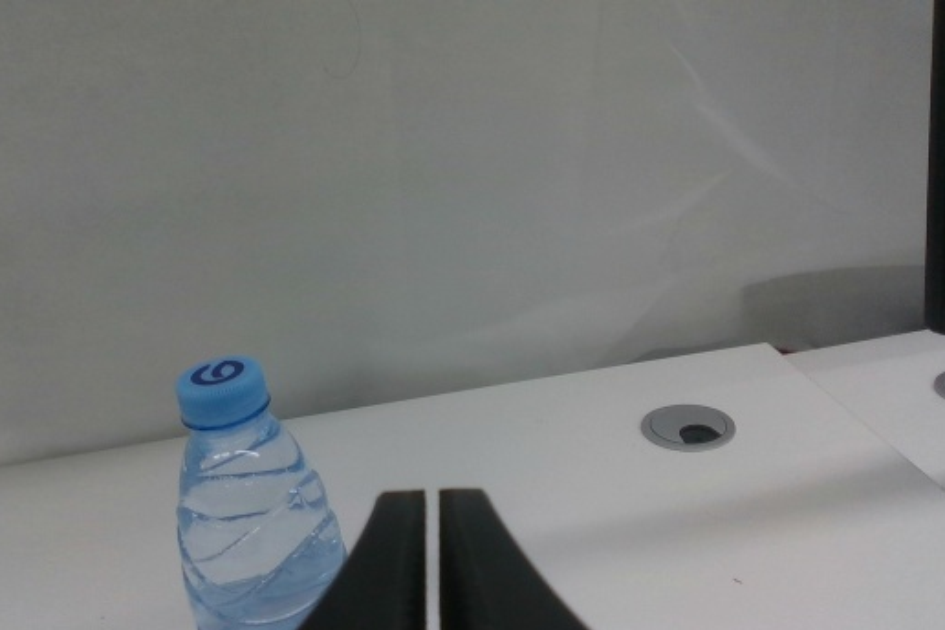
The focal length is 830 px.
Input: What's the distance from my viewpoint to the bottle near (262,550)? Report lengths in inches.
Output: 11.4in.
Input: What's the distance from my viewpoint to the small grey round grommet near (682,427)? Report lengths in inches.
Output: 20.9in.
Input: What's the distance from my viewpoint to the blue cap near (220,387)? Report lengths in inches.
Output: 10.8in.
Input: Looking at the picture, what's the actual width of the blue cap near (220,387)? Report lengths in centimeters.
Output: 2.9cm.
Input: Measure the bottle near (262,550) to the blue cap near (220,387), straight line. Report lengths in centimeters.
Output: 6.1cm.
